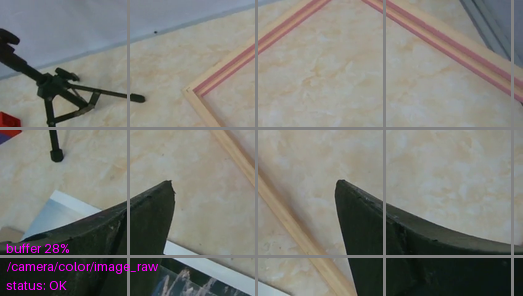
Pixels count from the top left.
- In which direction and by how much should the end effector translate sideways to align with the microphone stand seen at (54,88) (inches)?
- Left 11.7 inches.
